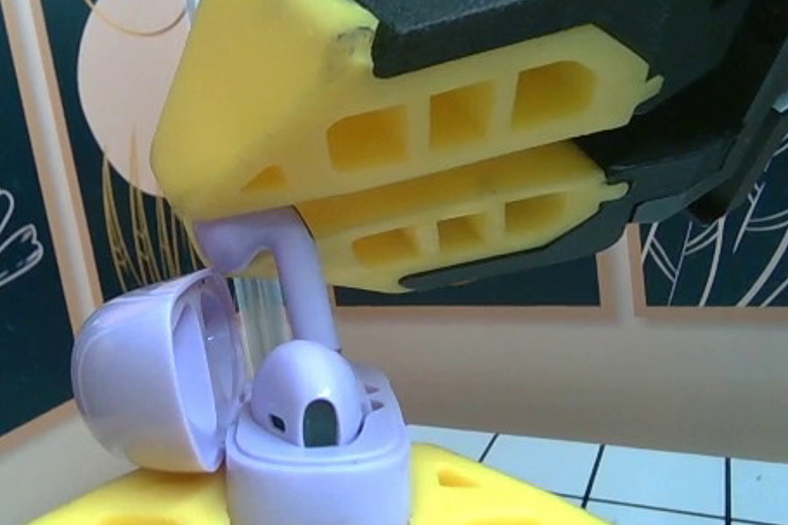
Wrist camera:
Looking at a see-through print of this image from behind, is the lilac earbud at (305,281) to the right or left of the lid?
left
To correct an aim that landed on the lid when the lilac earbud at (305,281) was the target, which way in the image should it move, left or right?
right
Reading the picture as a north-up map, is the lilac earbud at (305,281) further north than the lid?
yes
